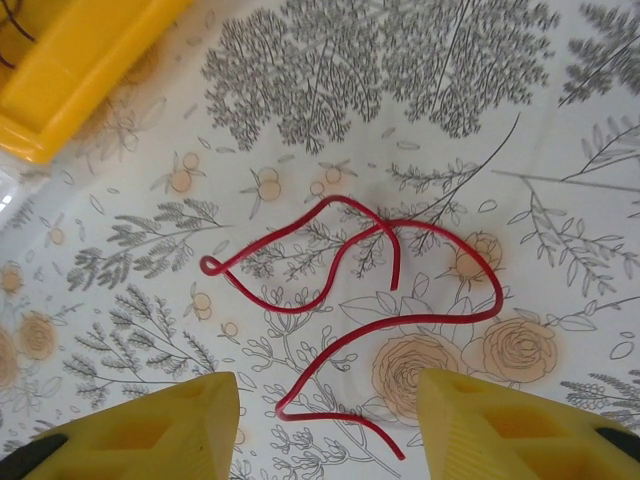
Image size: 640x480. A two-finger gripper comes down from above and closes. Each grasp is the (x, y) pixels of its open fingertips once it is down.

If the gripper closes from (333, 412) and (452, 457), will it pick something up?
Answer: Yes

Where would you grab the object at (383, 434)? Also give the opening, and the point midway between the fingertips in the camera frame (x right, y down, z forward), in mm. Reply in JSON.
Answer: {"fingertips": [[382, 458], [395, 406]], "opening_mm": 26, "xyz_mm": [28, 82, 165]}

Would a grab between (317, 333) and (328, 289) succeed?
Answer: No

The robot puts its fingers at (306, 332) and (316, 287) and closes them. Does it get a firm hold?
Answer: No

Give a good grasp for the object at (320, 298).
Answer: [[286, 334], [290, 273]]

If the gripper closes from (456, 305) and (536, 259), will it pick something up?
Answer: Yes

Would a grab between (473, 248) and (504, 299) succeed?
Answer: No

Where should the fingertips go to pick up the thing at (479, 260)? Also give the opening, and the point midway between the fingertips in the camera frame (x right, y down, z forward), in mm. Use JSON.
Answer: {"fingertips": [[463, 289], [515, 257]], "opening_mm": 23, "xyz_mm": [64, 13, 150]}

